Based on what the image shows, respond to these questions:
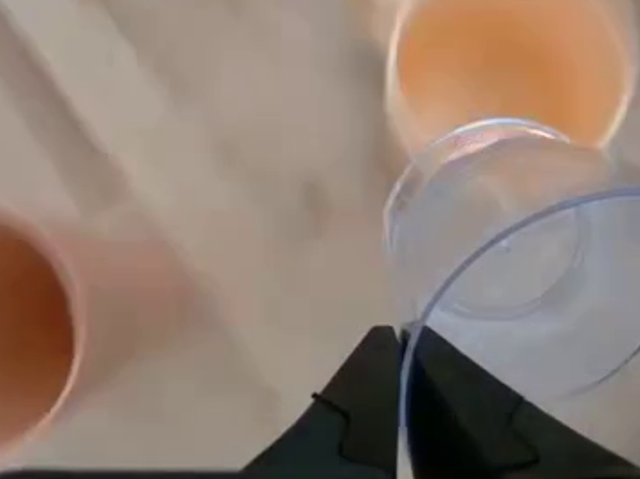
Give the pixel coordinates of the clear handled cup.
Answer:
(610, 290)

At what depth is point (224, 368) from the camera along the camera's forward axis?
0.969 feet

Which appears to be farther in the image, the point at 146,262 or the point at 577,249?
the point at 146,262

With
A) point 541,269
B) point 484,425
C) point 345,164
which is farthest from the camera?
point 345,164

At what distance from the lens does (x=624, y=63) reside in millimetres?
198

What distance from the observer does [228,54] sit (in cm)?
29.7

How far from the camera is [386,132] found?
29.2 centimetres

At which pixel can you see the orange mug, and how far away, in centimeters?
(511, 40), 24.1 centimeters

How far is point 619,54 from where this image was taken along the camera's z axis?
0.646 feet

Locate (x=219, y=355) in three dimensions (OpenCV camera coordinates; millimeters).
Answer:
(-51, 59, 296)

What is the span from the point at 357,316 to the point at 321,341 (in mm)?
22

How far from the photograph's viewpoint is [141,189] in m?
0.298

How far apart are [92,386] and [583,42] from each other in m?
0.272

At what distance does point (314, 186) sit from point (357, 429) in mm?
234

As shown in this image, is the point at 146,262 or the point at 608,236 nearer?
the point at 608,236

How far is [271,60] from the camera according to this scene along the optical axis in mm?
296

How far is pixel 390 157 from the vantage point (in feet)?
0.958

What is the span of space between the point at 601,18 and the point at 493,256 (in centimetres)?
12.7

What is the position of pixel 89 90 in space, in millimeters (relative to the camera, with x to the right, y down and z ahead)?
(-117, -75, 300)
